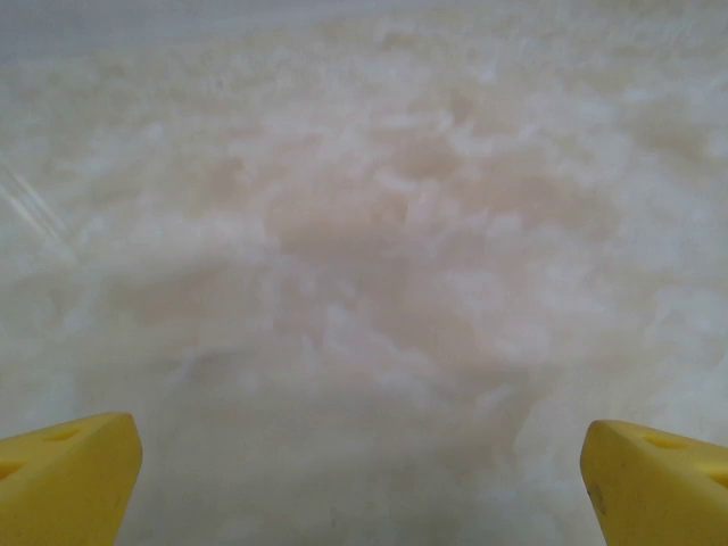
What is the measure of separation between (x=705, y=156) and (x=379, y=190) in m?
0.171

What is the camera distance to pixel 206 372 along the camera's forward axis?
17.2 centimetres

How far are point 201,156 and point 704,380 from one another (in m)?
0.260

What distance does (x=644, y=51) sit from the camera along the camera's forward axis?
300 millimetres

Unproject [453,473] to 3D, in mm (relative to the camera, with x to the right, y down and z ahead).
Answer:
(31, 63, 143)

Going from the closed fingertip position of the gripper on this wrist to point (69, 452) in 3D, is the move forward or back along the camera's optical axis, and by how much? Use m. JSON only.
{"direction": "back", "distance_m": 0.020}

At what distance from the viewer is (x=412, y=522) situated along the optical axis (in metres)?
0.135

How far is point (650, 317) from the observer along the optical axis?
0.173m

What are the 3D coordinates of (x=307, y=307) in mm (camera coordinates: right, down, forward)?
(-20, 13, 188)

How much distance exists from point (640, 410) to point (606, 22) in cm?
31.1

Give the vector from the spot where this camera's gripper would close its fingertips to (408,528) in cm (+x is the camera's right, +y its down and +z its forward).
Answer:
(1.5, 4.2, 4.1)

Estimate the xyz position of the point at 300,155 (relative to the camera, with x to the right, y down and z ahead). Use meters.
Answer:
(-0.031, -0.069, 0.253)

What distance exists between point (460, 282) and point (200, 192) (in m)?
0.144

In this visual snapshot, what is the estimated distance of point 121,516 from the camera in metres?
0.090

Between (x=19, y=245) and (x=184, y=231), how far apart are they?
86mm

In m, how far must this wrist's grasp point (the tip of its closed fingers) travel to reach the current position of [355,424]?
0.064

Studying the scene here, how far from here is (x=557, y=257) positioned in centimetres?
19.5

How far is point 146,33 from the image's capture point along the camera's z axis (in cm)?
37.4

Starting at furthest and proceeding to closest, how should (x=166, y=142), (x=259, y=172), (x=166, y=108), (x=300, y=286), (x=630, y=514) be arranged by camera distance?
(x=166, y=108)
(x=166, y=142)
(x=259, y=172)
(x=300, y=286)
(x=630, y=514)

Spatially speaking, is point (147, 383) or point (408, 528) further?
point (147, 383)

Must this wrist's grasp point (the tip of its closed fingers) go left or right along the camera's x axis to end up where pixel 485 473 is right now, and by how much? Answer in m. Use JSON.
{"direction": "right", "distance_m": 0.040}

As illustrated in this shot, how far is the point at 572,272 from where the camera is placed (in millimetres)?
190

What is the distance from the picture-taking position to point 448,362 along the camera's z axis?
16.8cm

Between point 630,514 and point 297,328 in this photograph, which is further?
point 297,328

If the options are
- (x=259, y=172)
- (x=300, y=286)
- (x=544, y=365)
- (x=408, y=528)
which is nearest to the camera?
(x=408, y=528)

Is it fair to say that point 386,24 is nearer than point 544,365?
No

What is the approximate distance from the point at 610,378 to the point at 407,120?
18.0 centimetres
